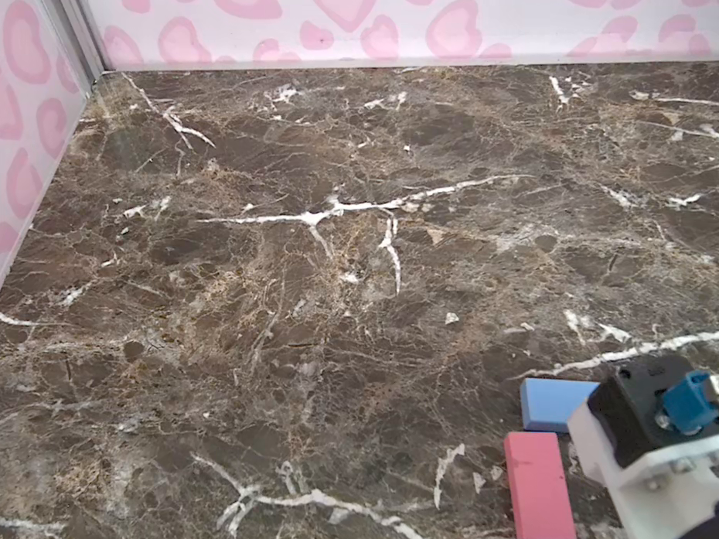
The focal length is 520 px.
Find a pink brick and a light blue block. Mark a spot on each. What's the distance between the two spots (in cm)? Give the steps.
Pink brick: pixel (536, 460), depth ≈ 31.1 cm
Light blue block: pixel (551, 395), depth ≈ 33.1 cm
Difference across the image ≈ 3.9 cm
Depth difference = 33.1 − 31.1 = 2.0 cm
Total distance = √(difference across the image² + depth difference²) = √(3.9² + 2.0²) = 4.4 cm
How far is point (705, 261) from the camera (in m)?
0.389
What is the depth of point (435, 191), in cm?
44.9
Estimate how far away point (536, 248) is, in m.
0.408
